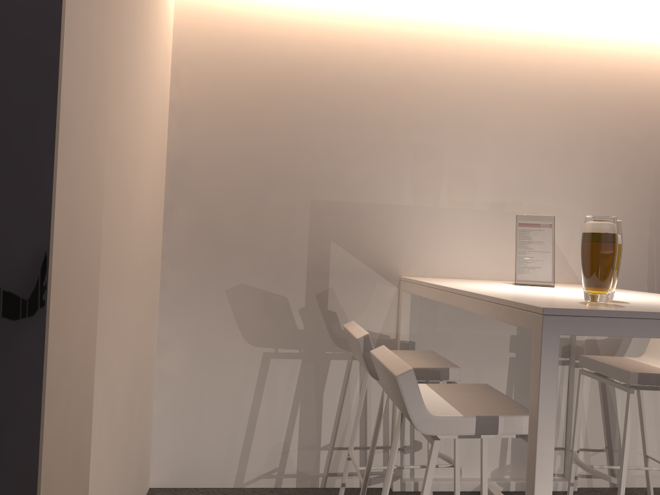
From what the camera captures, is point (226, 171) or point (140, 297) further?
point (226, 171)

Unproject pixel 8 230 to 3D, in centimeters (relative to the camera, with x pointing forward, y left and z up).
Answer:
(130, 73, 4)

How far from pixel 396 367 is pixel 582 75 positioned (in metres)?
2.18

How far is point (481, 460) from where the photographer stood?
6.83ft

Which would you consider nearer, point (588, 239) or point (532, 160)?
point (588, 239)

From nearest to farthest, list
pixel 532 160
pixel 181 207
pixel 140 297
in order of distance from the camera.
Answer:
pixel 140 297 < pixel 181 207 < pixel 532 160

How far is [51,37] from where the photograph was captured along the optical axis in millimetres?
1314

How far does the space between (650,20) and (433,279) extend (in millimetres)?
1886

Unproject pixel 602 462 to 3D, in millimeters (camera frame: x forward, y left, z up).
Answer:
(3086, -1474, -1160)

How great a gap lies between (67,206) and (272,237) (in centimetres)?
150

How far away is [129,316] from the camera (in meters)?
2.18

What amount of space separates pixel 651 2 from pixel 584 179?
104 cm

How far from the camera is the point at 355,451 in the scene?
9.59 ft

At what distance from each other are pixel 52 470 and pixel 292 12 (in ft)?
7.63

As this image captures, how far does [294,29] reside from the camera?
9.45ft

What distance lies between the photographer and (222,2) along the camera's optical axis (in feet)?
9.30

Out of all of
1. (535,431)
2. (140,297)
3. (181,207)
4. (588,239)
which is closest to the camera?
(535,431)

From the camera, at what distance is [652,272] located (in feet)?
10.2

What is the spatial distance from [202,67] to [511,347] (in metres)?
2.14

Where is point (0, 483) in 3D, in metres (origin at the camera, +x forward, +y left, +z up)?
(1.30, 0.75, -0.54)

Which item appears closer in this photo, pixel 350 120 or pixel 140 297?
pixel 140 297

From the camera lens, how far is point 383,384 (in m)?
1.96

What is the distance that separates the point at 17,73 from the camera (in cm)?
130
